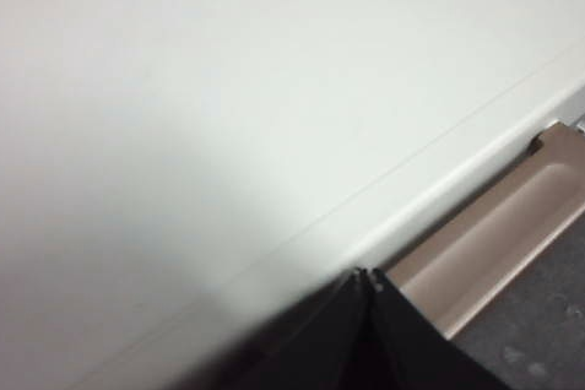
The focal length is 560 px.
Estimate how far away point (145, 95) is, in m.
0.157
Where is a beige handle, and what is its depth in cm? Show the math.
Location: (458, 270)
Edges: (484, 194), (537, 255)
Size in pixels = sqrt((537 - 484)**2 + (255 - 194)**2) = 81 px
Actual size ~ 2.2 cm
Depth = focal length * actual size / size in pixels = 560 * 2.2 / 81 = 15.2 cm
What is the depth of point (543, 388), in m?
0.323
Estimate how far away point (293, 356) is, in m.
0.089
